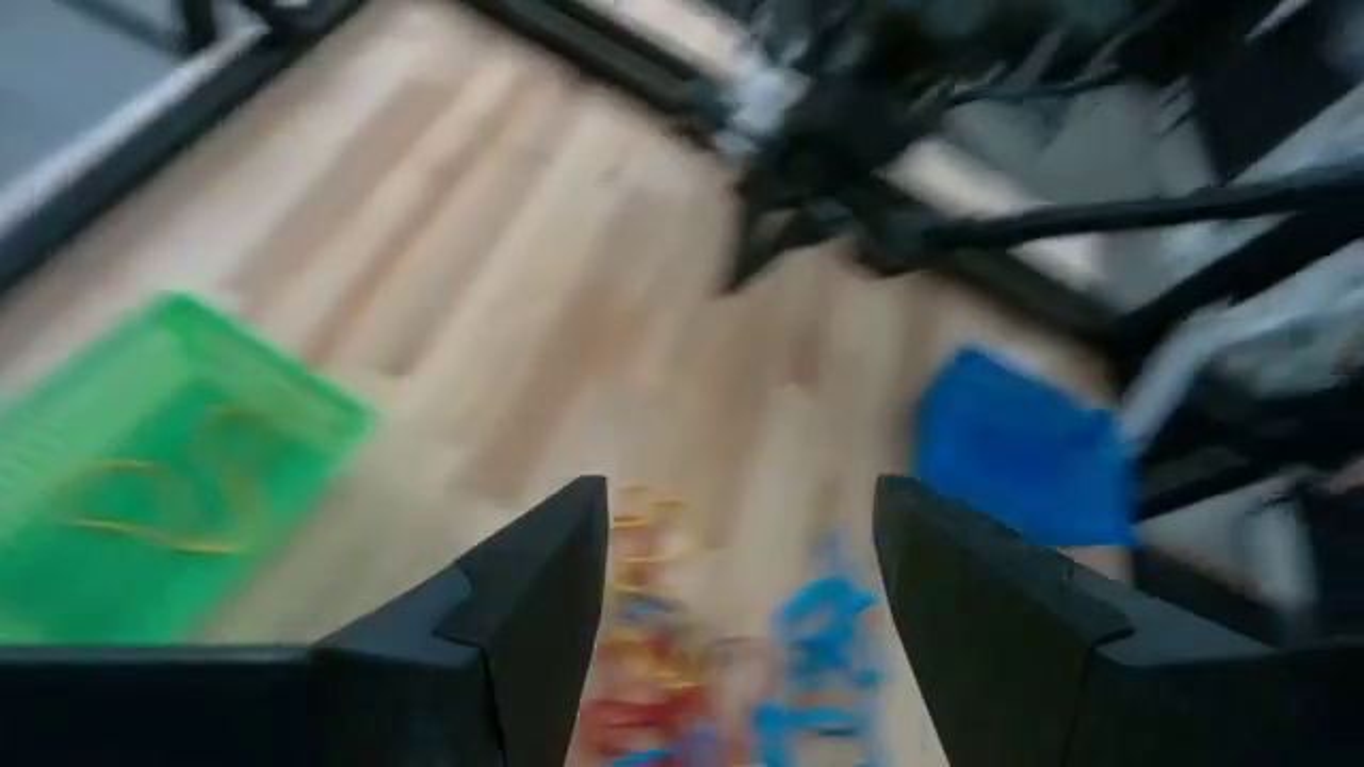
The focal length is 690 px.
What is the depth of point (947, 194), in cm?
68.8
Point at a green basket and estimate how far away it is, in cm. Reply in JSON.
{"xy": [177, 444], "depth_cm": 33.8}
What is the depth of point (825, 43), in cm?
38.9
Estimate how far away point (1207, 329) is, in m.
0.591
